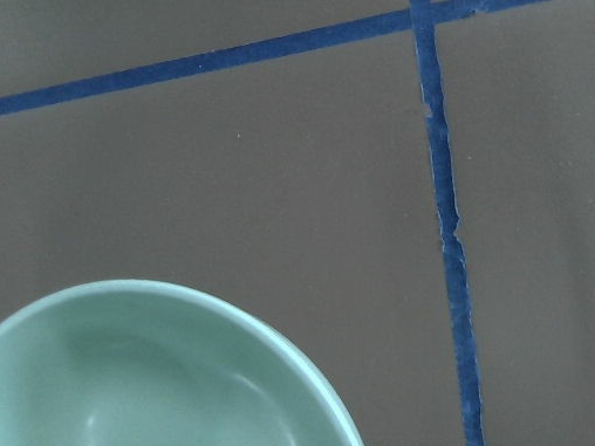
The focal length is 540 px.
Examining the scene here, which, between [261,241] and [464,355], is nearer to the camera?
[464,355]

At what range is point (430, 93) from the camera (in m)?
0.253

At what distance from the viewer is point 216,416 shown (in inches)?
7.76

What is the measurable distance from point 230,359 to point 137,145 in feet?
0.487

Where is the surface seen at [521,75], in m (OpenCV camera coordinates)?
(0.102, -0.067, 0.241)

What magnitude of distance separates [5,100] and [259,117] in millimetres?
155

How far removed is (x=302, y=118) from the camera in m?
0.271

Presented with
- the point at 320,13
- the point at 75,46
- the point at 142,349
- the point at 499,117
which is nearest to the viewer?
the point at 142,349

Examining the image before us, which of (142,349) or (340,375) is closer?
(142,349)

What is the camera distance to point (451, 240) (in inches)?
9.94

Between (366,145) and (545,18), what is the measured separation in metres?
0.098

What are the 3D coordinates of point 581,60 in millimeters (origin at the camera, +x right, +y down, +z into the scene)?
(126, -73, 234)

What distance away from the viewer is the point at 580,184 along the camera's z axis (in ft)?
0.774

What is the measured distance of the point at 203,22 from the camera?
0.285 meters

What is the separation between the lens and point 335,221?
10.56 inches

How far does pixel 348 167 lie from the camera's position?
0.265 meters

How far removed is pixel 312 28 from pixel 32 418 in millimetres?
207

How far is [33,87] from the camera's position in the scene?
315 mm

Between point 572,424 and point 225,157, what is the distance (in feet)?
0.689

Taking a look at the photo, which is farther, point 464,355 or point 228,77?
point 228,77

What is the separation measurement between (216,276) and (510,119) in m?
0.165

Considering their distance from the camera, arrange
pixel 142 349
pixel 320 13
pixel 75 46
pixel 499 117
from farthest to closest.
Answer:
pixel 75 46
pixel 320 13
pixel 499 117
pixel 142 349

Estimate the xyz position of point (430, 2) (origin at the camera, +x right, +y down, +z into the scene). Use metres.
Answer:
(0.063, -0.104, 0.252)
